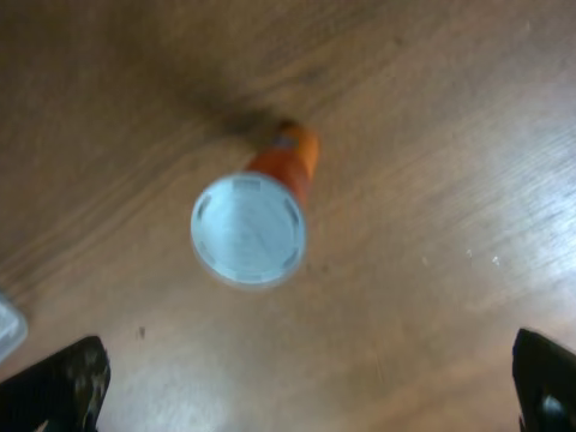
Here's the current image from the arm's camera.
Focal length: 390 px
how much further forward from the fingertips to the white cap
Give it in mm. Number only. 27
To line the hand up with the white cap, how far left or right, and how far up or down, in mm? left by 13; up by 22
